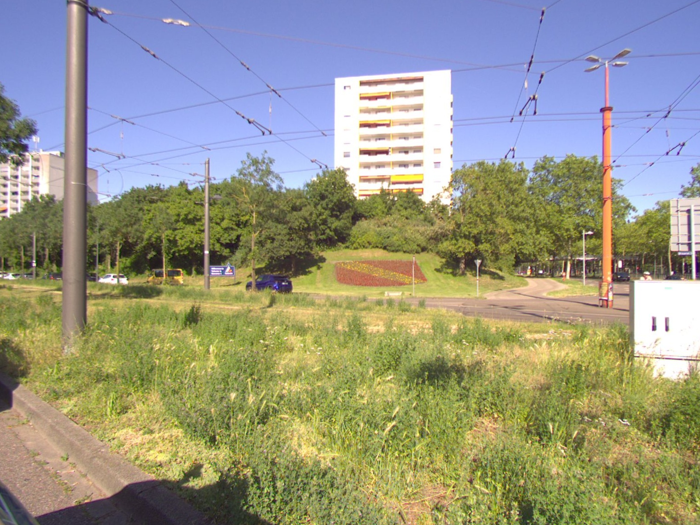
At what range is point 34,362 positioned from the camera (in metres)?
6.48

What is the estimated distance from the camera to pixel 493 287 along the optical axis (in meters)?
45.9

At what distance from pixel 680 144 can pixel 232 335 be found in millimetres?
14326

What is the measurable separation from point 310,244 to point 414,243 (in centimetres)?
1279

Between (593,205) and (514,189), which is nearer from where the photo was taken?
(593,205)

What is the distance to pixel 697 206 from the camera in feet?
93.7

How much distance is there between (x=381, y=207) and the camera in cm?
6025

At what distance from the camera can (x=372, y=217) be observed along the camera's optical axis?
59.1m

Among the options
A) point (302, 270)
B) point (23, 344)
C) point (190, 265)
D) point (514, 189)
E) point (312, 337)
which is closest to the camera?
point (23, 344)

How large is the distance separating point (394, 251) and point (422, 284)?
10.0 m

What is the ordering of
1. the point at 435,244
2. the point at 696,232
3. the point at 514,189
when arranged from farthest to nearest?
the point at 514,189 → the point at 435,244 → the point at 696,232

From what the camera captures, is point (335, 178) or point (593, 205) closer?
point (335, 178)

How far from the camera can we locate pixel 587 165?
222 ft

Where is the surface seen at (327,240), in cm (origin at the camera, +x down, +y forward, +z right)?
(-253, 5450, -263)

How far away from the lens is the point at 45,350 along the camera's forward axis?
7.26 meters

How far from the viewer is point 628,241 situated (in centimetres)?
7729

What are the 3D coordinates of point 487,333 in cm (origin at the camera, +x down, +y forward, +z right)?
(143, 940, 284)

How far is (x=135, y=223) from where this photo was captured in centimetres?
4061

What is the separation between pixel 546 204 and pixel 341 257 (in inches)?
1550

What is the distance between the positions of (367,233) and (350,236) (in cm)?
218

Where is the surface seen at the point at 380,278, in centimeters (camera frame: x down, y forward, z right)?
(156, 4538, 301)

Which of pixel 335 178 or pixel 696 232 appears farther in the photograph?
pixel 335 178

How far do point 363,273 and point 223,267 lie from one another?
61.4 feet
